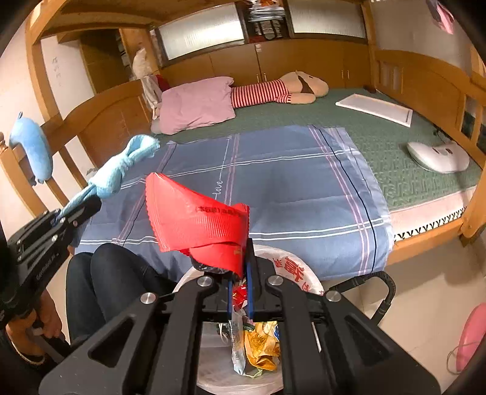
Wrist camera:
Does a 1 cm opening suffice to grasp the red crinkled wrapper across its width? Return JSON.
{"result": false}
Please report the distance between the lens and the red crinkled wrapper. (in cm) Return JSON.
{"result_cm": 8.9}
